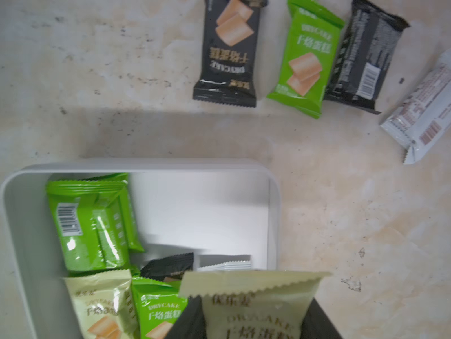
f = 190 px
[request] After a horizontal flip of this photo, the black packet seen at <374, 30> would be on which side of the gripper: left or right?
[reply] left
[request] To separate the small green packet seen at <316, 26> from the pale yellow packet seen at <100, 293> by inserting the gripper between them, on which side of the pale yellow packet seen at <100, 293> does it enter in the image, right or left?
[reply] right
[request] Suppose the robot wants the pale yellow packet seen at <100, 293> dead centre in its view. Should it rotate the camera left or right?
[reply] left
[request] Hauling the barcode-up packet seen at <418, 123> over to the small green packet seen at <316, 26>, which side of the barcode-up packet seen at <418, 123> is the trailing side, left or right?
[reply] right
